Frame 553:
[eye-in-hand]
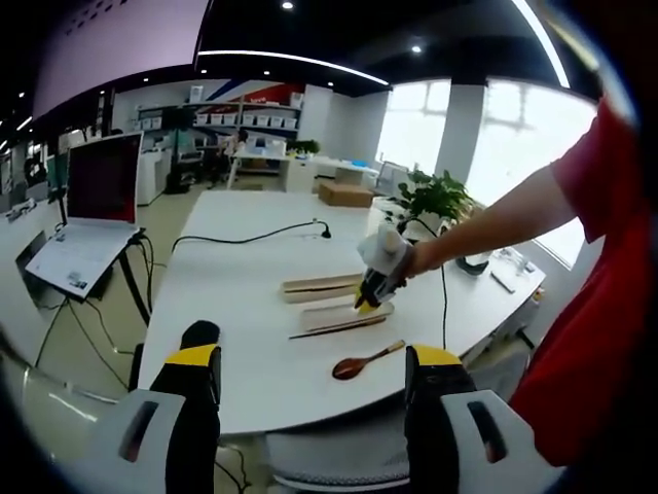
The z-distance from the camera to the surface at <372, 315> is 1.6 feet.
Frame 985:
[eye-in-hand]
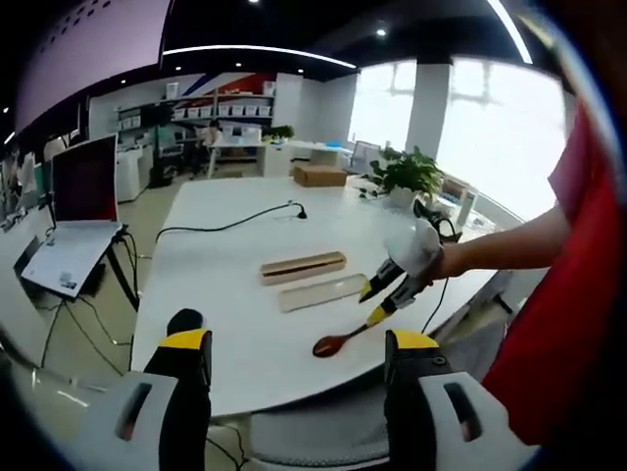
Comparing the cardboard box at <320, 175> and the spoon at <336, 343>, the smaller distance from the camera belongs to the spoon.
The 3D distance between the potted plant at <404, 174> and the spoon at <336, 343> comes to 3.2 feet.
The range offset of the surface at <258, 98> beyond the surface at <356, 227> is 12.1 feet.
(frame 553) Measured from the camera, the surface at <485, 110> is 6.2 feet away.
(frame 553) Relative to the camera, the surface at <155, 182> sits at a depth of 9.3 feet.
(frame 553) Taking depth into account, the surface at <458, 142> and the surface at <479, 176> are 2.0 feet apart.
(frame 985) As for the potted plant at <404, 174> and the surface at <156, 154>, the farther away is the surface at <156, 154>.
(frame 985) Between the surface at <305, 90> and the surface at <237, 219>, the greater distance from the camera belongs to the surface at <305, 90>.
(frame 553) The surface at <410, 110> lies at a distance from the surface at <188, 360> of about 15.0 feet.
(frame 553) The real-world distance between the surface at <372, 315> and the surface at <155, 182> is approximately 13.4 feet.
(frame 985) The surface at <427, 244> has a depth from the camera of 0.8 feet.
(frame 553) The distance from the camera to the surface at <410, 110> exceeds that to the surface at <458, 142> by 3.0 feet.
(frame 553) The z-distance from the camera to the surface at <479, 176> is 7.3 feet.
